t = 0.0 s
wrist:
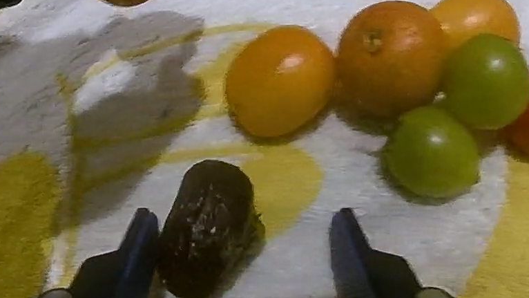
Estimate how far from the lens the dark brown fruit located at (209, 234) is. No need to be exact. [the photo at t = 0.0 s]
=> I'd say 0.11 metres.
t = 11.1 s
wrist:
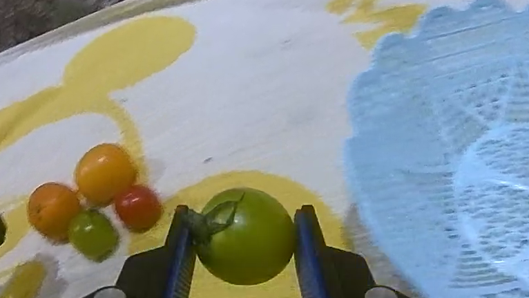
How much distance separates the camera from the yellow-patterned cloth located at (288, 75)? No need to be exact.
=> The camera is 0.31 metres from the yellow-patterned cloth located at (288, 75).
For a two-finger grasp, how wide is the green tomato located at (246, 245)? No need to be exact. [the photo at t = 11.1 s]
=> Roughly 0.03 metres.
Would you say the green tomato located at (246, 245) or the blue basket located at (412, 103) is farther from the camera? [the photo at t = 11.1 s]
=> The blue basket, it's more distant.
